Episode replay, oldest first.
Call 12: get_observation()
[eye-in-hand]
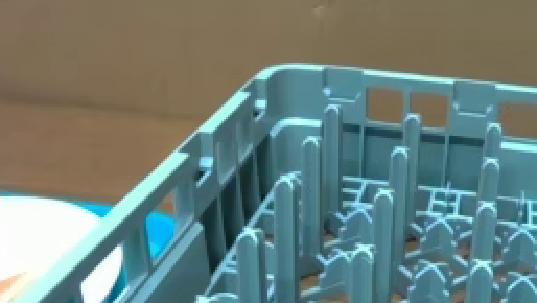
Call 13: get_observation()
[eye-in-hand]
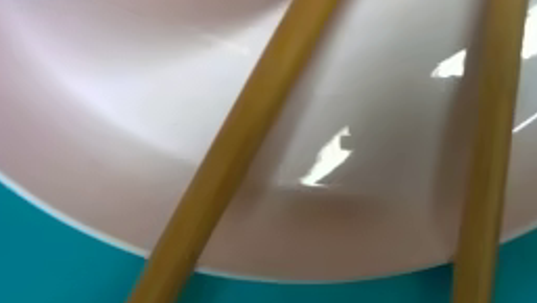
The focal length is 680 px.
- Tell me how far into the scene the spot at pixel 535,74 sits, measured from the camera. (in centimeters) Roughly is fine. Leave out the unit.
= 13
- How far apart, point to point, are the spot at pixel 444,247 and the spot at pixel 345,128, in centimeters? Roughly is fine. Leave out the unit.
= 3
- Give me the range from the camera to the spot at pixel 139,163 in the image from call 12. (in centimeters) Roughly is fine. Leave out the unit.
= 59
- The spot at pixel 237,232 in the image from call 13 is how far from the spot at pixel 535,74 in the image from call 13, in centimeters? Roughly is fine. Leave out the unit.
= 7
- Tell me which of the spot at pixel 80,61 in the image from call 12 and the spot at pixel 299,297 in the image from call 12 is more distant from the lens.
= spot at pixel 80,61 in the image from call 12
